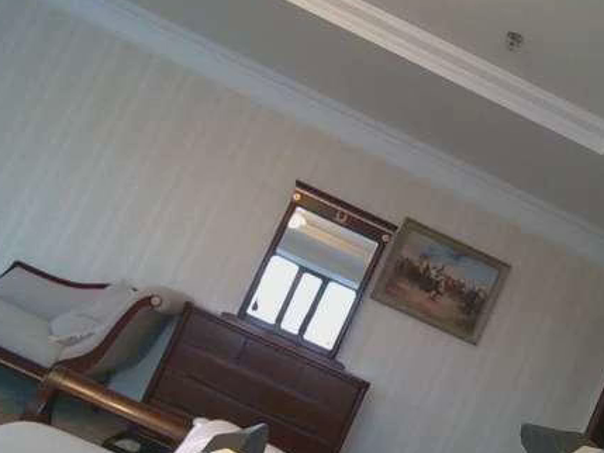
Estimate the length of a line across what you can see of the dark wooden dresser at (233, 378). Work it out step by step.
Physical span ~ 113.8 cm
Endpoints: (166, 349), (347, 429)
Span in the image = sqrt((347 - 166)**2 + (429 - 349)**2) = 198 px
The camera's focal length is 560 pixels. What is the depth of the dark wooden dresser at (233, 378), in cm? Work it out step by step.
Depth = focal length * physical span / span in the image = 560 * 113.8 / 198 = 321.9 cm
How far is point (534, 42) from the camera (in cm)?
252.5
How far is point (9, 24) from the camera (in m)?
3.61
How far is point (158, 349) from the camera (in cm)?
351.0
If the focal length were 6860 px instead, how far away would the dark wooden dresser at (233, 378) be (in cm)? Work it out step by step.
Depth = focal length * physical span / span in the image = 6860 * 113.8 / 198 = 3942.8 cm
